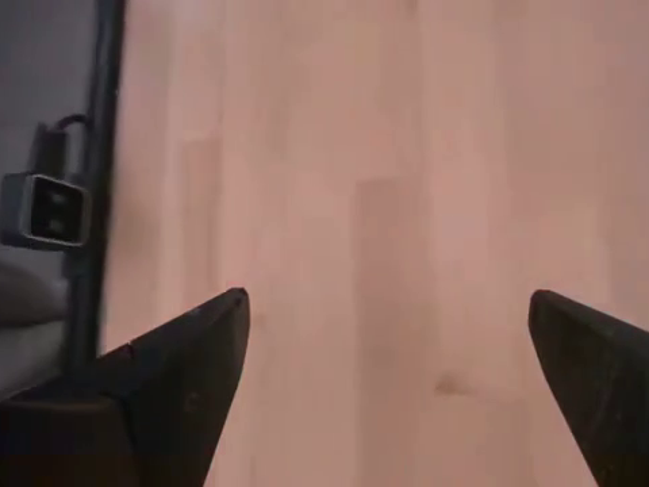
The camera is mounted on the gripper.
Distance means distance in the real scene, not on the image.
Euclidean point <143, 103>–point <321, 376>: 25 cm
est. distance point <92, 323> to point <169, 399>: 29 cm
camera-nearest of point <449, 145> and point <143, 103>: point <449, 145>
